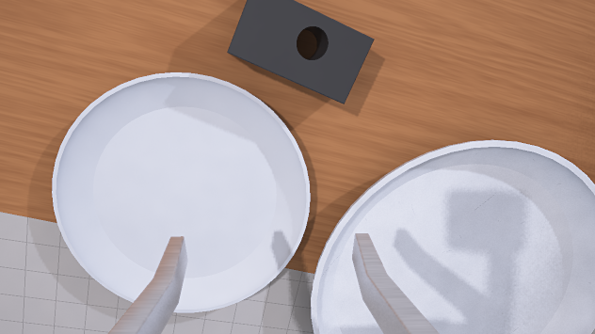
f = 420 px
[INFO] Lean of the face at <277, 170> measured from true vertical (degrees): 68°
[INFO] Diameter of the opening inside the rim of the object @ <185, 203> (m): 0.14m
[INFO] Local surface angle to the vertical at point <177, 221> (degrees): 90°
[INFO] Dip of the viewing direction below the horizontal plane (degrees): 73°
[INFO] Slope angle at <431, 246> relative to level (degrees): 0°
